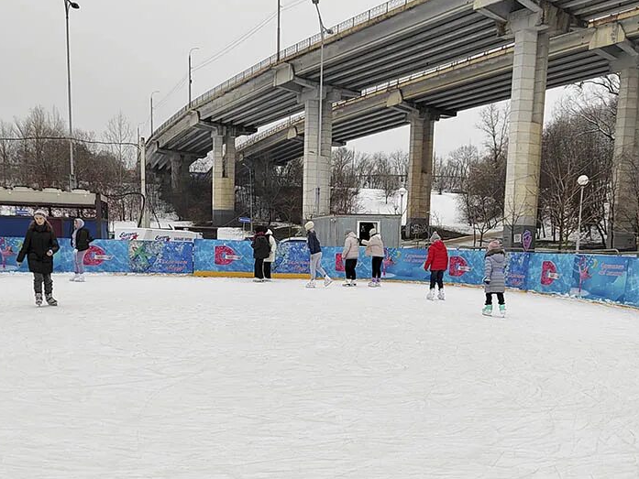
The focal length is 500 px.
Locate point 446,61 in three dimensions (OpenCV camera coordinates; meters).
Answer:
(8.64, -12.06, 34.10)

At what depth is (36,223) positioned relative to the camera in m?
9.47

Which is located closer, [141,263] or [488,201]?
[141,263]

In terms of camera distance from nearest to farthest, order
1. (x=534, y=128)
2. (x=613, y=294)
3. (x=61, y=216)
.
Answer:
(x=613, y=294) < (x=61, y=216) < (x=534, y=128)

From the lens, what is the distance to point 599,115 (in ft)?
147

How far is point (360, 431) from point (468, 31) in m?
30.7

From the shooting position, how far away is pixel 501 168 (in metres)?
52.8

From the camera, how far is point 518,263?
14585 millimetres

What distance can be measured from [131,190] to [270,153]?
22405 mm

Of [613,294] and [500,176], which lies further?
[500,176]

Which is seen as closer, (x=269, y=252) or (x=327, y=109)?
(x=269, y=252)

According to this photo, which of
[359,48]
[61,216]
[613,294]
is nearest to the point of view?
[613,294]

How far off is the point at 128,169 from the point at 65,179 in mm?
11018

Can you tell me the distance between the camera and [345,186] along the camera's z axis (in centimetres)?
6845

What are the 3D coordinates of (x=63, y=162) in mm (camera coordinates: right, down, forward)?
(-25881, -7755, 52711)

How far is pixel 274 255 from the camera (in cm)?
1555

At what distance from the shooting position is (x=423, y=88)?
140 feet

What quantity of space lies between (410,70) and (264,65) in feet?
39.9

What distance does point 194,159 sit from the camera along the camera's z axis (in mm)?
80076

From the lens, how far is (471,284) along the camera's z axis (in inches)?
609

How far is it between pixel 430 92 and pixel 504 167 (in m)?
15.7

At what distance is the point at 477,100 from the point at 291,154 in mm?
39088

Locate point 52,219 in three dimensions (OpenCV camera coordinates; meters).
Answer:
(-10.35, -0.76, 20.13)
